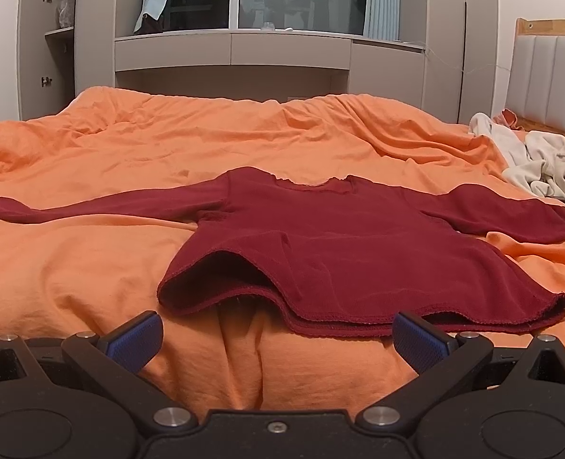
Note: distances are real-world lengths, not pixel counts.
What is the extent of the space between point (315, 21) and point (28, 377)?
9.803ft

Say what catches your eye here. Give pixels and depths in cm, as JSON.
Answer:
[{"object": "bed", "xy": [58, 243], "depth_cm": 27.3}]

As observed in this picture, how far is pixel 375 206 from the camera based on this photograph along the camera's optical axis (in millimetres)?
594

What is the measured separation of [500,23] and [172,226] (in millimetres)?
2453

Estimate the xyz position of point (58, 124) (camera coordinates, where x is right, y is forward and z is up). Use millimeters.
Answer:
(-717, 945, 338)

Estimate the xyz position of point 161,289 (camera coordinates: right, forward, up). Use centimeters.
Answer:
(-8.5, 24.0, -4.3)

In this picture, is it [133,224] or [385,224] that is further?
[385,224]

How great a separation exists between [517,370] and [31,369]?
118mm

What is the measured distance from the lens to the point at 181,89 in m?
2.036

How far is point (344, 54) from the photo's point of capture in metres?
1.845

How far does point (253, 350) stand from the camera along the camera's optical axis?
238mm

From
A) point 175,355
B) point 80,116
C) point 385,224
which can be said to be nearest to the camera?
point 175,355

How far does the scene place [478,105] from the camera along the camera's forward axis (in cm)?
198.7

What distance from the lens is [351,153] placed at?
0.955 metres

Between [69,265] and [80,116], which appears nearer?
[69,265]

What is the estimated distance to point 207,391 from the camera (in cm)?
22.5

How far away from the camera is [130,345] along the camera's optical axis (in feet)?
0.361

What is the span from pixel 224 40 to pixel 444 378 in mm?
2056
